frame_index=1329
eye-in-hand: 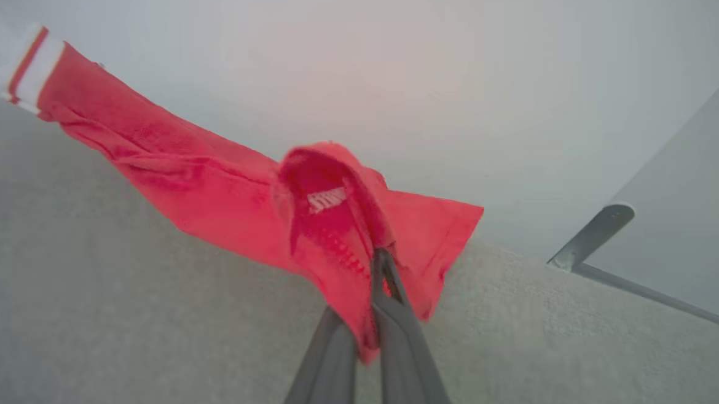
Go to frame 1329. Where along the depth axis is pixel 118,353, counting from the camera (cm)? 18.4 centimetres
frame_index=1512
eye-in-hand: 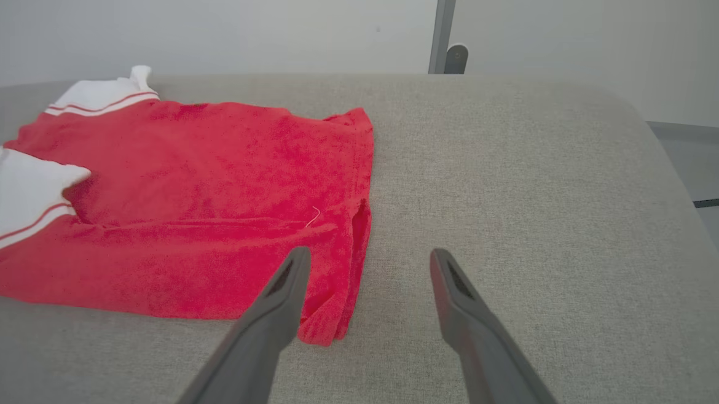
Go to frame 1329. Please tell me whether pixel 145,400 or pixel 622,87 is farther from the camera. pixel 622,87
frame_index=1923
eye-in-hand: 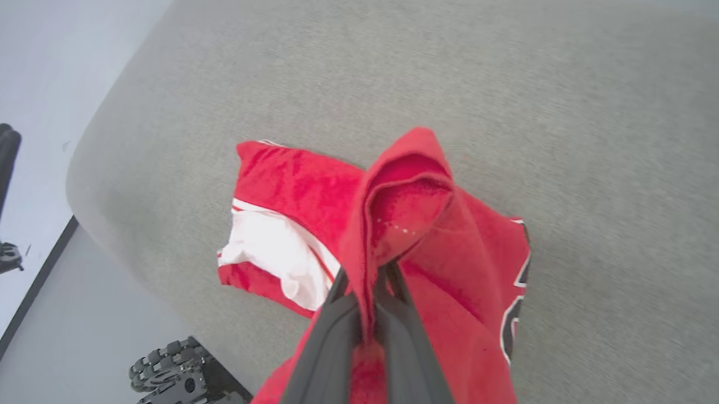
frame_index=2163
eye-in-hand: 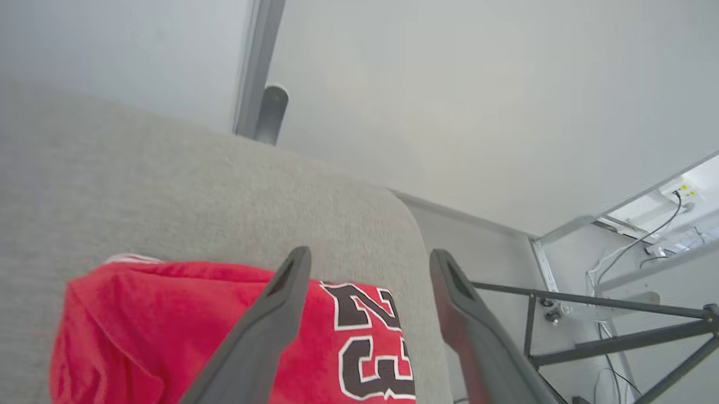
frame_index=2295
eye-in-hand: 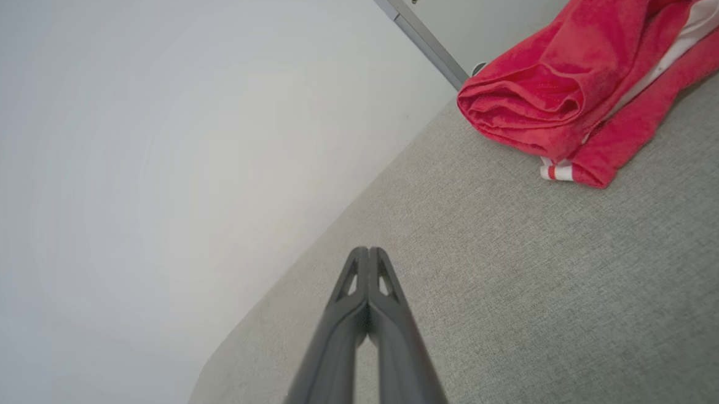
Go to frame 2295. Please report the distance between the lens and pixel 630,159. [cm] 15.6 centimetres
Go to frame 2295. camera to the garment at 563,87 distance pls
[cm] 17.3 centimetres
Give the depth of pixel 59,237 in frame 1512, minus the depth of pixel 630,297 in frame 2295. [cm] 13.4 centimetres
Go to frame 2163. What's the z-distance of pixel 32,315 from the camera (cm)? 16.8 centimetres
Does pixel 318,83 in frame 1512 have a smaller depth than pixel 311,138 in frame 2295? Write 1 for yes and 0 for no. 1
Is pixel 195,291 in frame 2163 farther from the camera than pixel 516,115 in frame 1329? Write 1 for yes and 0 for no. 0
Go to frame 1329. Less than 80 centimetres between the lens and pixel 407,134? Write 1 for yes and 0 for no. 1
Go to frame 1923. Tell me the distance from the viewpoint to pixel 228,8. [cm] 42.4 centimetres
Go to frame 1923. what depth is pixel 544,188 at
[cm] 22.4 centimetres
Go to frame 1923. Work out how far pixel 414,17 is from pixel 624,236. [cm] 28.0 centimetres
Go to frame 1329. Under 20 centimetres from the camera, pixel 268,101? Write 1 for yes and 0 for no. 0
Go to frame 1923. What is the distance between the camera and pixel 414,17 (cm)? 31.9 centimetres
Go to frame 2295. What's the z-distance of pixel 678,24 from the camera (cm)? 15.2 centimetres
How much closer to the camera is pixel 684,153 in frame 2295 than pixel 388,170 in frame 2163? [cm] 63.6 centimetres
